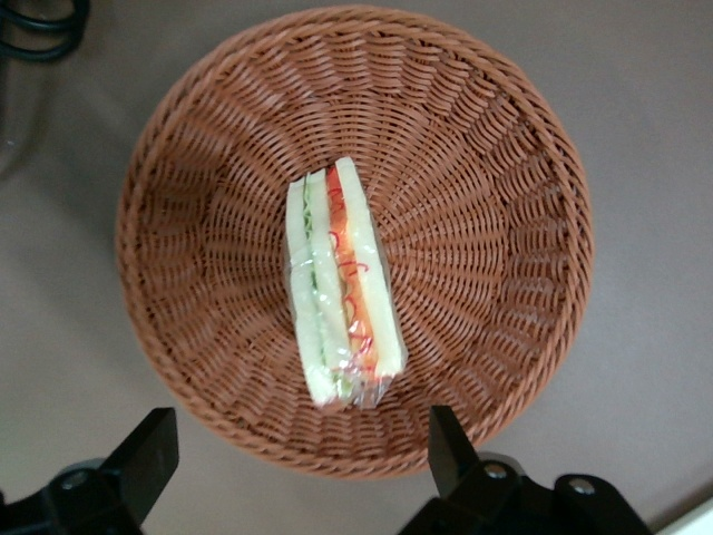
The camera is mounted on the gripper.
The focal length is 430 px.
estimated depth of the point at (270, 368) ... 12.6 in
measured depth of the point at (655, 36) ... 11.5 in
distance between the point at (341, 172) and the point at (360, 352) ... 4.7 in
